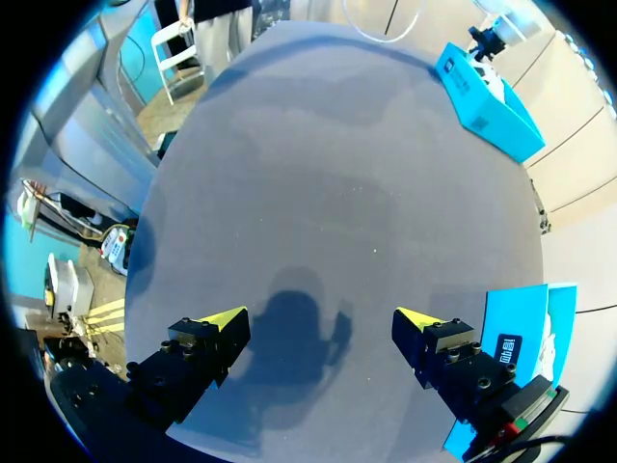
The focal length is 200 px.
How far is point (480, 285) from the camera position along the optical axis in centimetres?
28.0

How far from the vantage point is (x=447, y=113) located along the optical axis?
38.5 cm

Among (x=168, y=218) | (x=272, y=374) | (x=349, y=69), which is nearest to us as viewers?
(x=272, y=374)

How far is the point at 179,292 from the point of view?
233 mm

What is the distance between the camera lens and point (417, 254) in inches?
11.06

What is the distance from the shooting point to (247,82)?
34.2 cm

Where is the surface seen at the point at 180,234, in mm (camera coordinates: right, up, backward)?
(-213, 4, -252)

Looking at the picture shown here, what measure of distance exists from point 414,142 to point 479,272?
276mm

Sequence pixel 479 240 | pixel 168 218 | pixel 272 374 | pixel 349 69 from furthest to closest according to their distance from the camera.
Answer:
1. pixel 349 69
2. pixel 479 240
3. pixel 168 218
4. pixel 272 374

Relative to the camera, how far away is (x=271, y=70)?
0.359m

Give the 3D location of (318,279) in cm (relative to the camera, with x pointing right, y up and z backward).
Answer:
(-0.5, -5.4, -25.9)

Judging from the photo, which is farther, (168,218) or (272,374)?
(168,218)

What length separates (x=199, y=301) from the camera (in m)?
0.234

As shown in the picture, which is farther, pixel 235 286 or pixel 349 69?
pixel 349 69

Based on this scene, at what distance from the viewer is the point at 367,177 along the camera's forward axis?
0.992 ft

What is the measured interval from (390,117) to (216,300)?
0.449 m

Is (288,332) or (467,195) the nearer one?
(288,332)

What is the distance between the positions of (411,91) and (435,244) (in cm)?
40.6

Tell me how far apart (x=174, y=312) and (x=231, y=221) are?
16.4 centimetres

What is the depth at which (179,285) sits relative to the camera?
23.5 cm

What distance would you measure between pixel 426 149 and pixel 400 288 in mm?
273

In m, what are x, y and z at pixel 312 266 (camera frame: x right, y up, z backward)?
(-0.012, -0.038, -0.262)

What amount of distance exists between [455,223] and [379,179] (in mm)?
159
